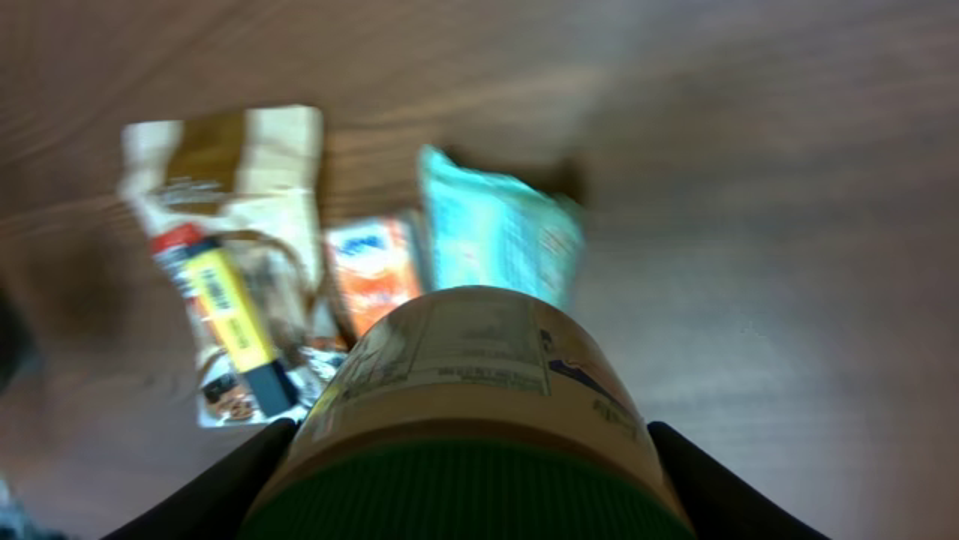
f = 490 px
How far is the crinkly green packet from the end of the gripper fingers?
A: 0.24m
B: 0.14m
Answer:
B
